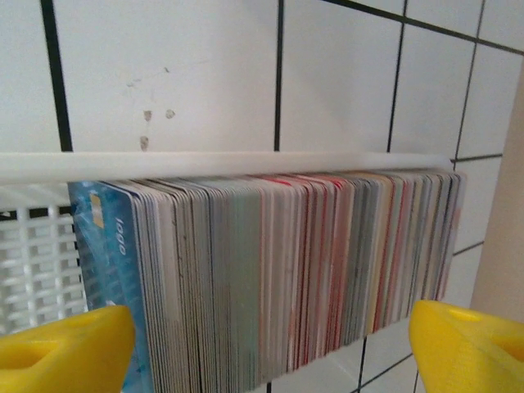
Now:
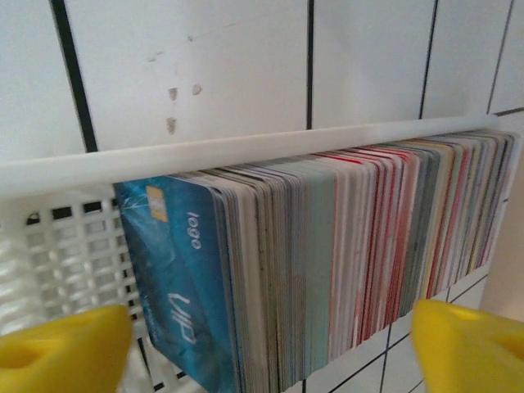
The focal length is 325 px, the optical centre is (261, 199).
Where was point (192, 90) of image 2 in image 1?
[166, 114]
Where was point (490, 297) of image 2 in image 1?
hidden
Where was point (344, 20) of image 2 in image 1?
[311, 64]
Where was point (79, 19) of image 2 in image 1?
[68, 47]
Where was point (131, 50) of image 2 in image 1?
[112, 76]
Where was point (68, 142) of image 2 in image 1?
[46, 150]
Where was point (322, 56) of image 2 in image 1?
[289, 93]
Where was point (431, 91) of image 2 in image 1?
[397, 132]
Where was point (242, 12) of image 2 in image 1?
[215, 51]
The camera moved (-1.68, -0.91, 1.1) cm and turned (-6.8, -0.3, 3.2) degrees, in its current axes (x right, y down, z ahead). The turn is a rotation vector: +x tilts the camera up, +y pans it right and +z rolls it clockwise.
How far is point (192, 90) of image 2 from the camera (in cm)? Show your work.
Same point in image 1: (166, 114)
Lens distortion: small
With the camera's turn undone = (166, 114) rotated by (6.8, 0.3, -3.2) degrees = (158, 77)
Disparity in x = 158 - 192 = -34 px
Pixels from centre = 158 - 261 = -103 px
Depth = (focal length * move right - pixels from centre * move ahead) / disparity = (325 * (-1.68) - (-103) * 1.1) / (-34) = (-546 - (-113.3)) / (-34) = -432.7 / (-34) = 12.7 cm
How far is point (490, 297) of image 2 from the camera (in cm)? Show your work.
Same point in image 1: hidden, so can't triangulate
Estimated depth ~ 42.5 cm
